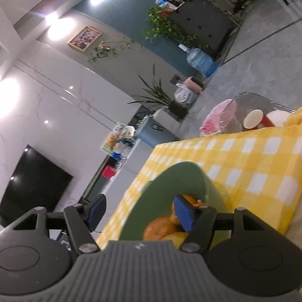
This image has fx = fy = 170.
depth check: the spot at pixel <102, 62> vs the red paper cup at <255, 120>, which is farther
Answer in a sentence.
I'd go with the spot at pixel <102, 62>.
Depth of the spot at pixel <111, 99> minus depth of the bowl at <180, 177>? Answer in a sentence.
It's 1.77 meters farther away.
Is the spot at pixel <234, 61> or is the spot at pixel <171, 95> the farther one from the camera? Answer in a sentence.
The spot at pixel <171, 95> is the farther one.
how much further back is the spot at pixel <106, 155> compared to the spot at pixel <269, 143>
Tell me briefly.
About 1.80 meters.
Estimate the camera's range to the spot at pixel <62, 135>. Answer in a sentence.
I'd estimate 1.86 meters.
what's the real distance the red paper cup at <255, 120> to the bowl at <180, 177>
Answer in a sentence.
The distance is about 0.37 meters.
